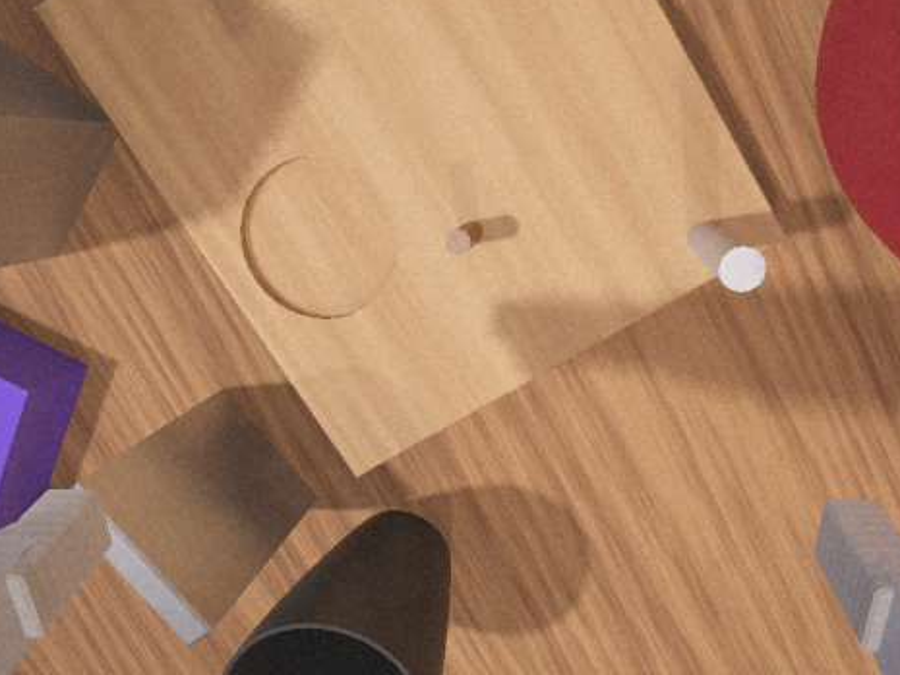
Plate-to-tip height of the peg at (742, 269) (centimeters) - 5 centimeters
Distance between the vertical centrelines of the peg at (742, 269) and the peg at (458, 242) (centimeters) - 6 centimeters
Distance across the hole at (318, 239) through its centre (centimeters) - 4 centimeters
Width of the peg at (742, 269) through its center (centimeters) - 1 centimeter
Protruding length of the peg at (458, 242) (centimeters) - 2 centimeters
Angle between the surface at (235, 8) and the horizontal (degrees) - 0 deg
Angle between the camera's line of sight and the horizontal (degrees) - 72 deg
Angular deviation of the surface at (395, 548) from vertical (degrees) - 8 deg
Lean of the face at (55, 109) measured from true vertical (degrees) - 0 deg
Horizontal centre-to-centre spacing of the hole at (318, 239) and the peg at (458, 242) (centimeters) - 4 centimeters
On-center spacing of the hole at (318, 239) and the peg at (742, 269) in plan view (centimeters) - 10 centimeters
